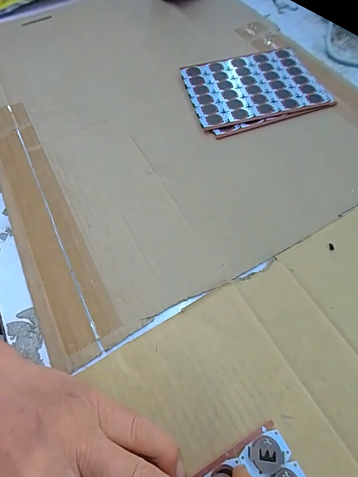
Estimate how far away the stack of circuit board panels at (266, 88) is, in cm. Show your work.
Edges: (194, 110), (313, 75)
Real size ≈ 15.3 cm
Apparent size = sqrt((313 - 194)^2 + (110 - 75)^2) = 124 px
Focal length ≈ 260 px
Distance from the camera = focal length * real size / apparent size = 260 * 15.3 / 124 = 32.1 cm
